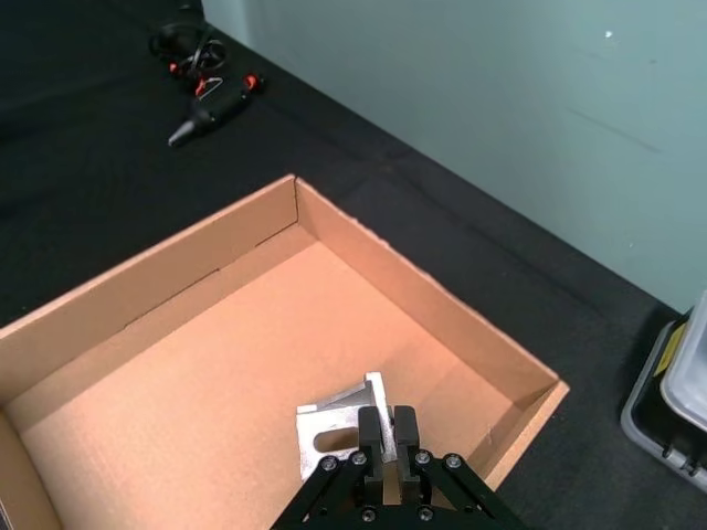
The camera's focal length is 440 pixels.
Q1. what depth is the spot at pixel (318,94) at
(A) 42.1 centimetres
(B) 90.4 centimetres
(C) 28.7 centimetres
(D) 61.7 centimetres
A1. (A)

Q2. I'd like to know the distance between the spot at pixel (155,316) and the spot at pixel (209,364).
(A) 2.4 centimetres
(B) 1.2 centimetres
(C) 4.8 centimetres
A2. (C)

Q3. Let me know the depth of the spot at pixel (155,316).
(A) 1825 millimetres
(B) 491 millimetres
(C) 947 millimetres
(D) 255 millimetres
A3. (D)

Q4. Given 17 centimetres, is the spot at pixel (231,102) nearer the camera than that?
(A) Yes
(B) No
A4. (B)

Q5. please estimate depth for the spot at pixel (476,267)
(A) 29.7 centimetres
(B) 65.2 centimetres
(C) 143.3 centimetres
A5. (A)

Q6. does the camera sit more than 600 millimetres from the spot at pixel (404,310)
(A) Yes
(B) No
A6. (B)

